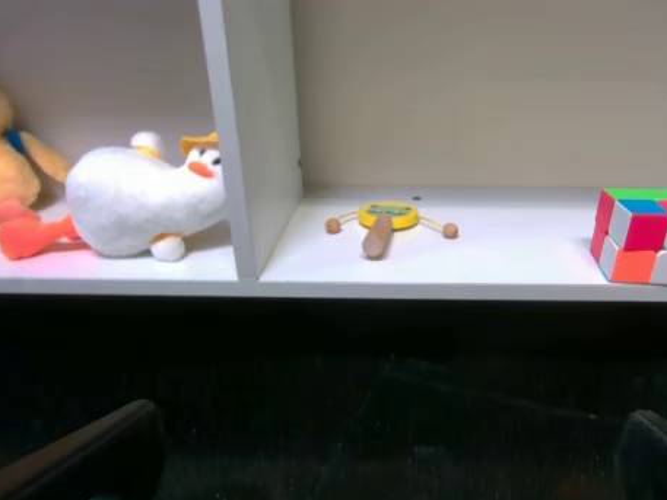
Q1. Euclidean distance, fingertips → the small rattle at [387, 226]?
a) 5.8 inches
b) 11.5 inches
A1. b

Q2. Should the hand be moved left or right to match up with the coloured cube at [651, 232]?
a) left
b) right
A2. b

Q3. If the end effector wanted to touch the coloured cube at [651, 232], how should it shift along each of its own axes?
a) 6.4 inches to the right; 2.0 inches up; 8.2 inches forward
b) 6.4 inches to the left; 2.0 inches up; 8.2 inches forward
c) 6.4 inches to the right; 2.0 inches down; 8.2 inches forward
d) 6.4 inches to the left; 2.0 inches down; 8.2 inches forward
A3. c

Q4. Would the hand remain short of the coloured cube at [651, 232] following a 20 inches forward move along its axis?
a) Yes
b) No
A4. b

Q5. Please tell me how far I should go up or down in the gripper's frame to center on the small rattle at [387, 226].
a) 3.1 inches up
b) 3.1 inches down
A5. b

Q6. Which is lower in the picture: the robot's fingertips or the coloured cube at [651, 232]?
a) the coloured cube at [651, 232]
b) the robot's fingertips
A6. b

